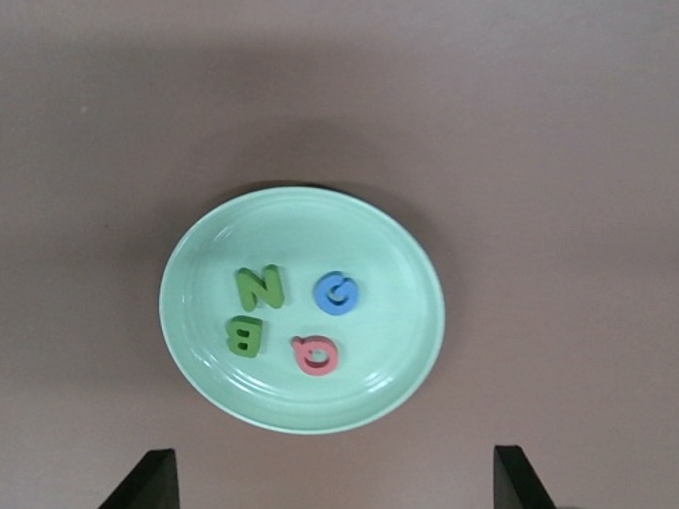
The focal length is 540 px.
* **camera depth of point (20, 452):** 47.4 cm
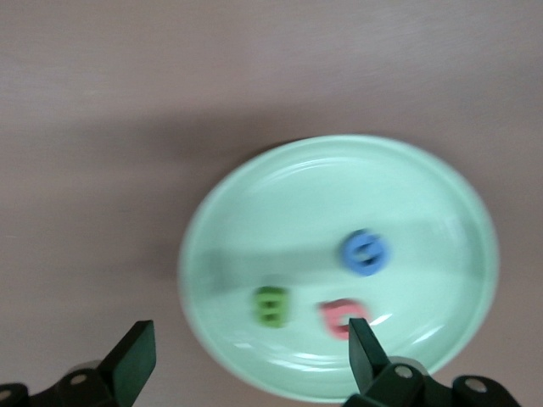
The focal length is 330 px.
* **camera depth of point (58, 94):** 20.5 cm
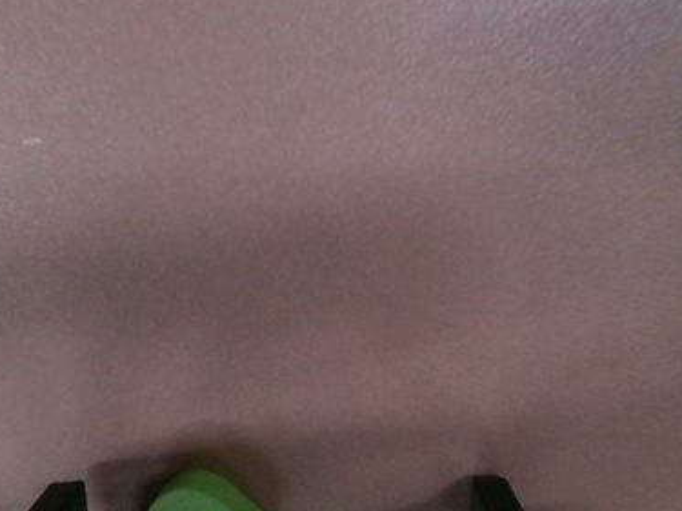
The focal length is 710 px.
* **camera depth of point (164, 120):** 13.5 cm
